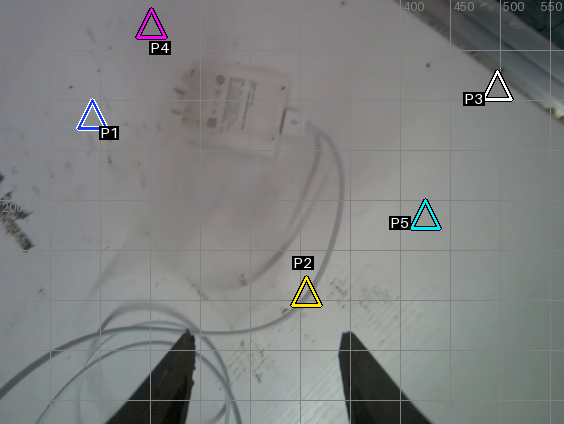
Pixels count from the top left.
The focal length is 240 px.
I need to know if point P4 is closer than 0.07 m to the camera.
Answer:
No.
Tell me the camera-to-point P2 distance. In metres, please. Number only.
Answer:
0.161
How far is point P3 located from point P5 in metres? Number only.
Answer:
0.083
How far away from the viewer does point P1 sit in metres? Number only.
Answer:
0.169
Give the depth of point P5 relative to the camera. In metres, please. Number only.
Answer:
0.154
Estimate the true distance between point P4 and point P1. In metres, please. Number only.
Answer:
0.076
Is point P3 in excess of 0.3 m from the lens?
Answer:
No.
